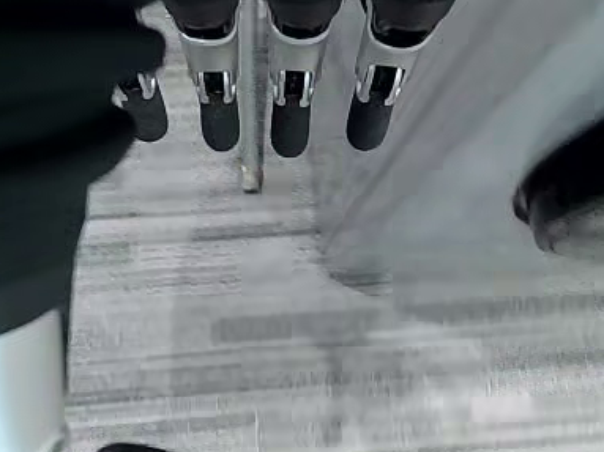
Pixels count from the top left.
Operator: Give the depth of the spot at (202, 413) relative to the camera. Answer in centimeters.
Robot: 59 centimeters
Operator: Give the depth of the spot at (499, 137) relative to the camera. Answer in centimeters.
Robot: 28 centimeters
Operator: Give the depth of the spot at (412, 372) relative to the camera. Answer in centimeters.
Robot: 63 centimeters
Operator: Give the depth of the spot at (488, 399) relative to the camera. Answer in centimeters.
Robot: 63 centimeters
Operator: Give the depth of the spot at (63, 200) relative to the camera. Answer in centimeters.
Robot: 6 centimeters
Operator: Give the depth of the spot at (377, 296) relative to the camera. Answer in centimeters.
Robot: 65 centimeters
